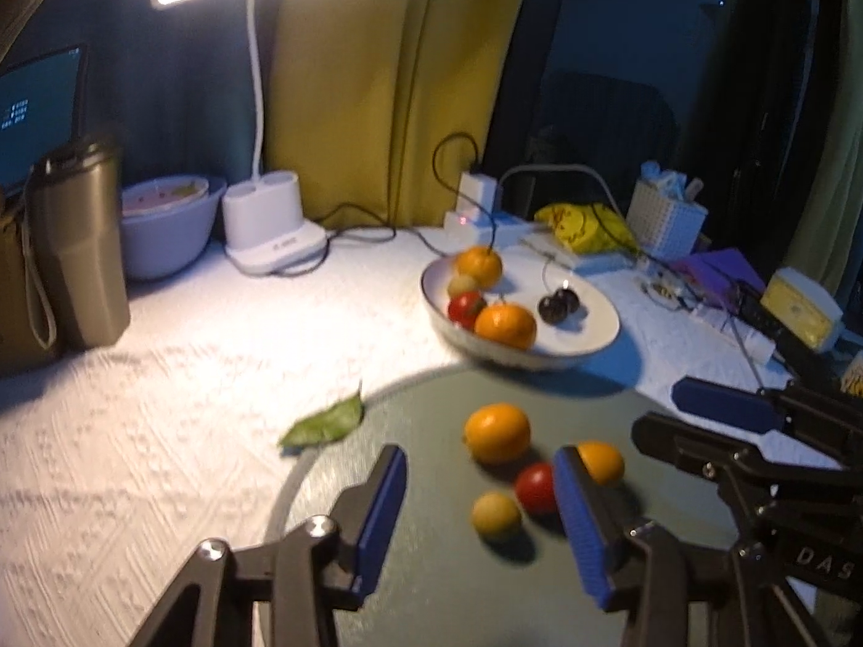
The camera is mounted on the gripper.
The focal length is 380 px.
Suppose the green leaf stays put and the red tomato at (535, 485) gets nudged toward it. Seen from the camera, does the red tomato at (535, 485) slide left or right?
(A) right (B) left
Answer:
B
If you nudge a selection box from the red tomato at (535, 485) to the green leaf on this image using arrow keys, do you press left or right?
(A) right (B) left
Answer:
B
